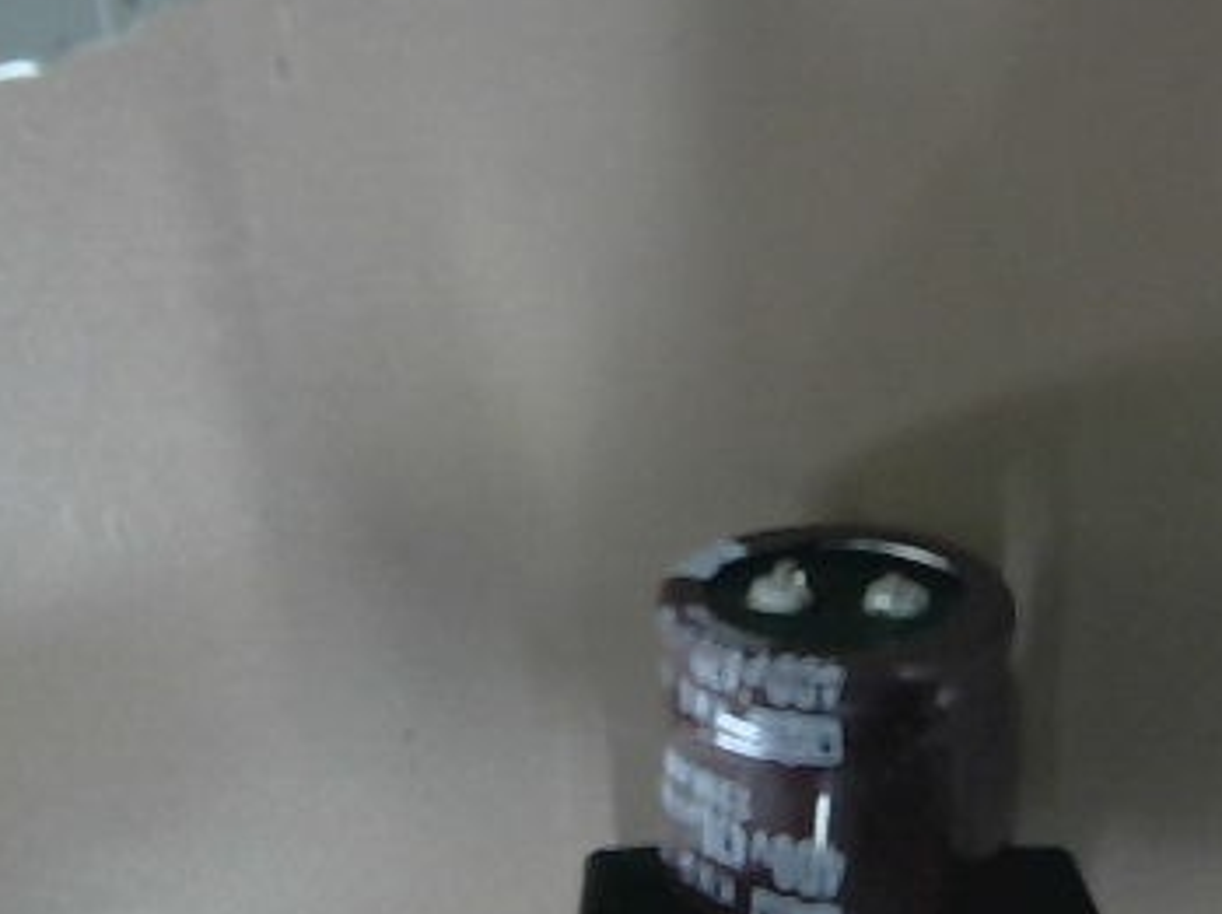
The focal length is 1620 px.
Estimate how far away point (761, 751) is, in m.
0.131
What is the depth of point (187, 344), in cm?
15.5
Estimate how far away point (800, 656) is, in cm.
13.0
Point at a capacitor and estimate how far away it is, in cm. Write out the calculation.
Position in the image: (835, 660)
Endpoints: (667, 864), (985, 864)
Size in pixels = 985 − 667 = 318 px
Physical size ≈ 2.7 cm
Depth = focal length × physical size / size in pixels = 1620 × 2.7 / 318 = 13.8 cm
